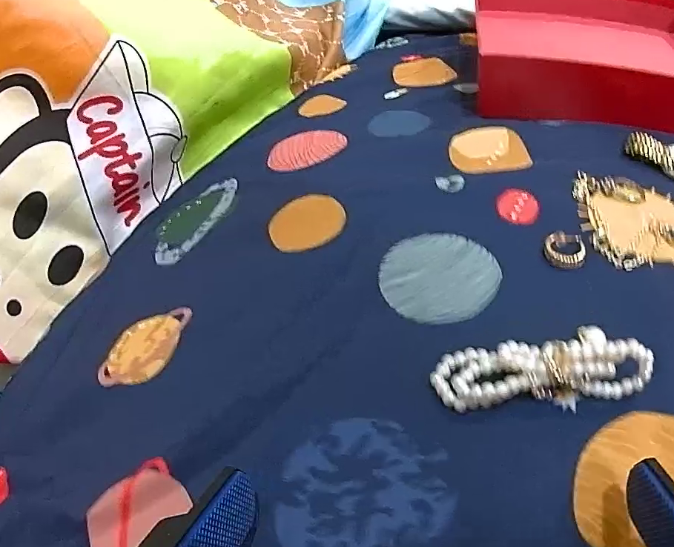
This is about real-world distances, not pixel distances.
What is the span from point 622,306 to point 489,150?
12.1 centimetres

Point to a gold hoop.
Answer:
[564, 251]

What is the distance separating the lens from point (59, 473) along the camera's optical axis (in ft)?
0.45

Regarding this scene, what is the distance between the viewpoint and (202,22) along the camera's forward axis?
0.31 meters

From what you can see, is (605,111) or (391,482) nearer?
(391,482)

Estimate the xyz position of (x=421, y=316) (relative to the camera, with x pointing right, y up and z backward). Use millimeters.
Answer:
(30, -15, -161)

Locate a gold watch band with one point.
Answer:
[662,155]

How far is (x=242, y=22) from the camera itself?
0.35 metres

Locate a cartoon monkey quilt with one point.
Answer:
(28, 163)

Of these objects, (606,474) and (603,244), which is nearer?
(606,474)

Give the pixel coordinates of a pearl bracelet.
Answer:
[544,370]

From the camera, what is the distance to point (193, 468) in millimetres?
131

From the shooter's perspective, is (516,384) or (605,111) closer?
(516,384)

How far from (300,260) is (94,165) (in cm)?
14.8

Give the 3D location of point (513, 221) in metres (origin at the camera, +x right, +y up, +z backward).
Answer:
(0.077, 0.024, -0.191)

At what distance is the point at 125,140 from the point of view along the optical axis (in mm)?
249

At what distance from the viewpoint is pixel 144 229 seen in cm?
24.4

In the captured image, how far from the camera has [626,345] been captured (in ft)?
0.39

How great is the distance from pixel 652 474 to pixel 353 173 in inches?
7.85

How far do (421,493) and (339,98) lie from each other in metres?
0.30

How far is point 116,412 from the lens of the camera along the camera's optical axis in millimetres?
153
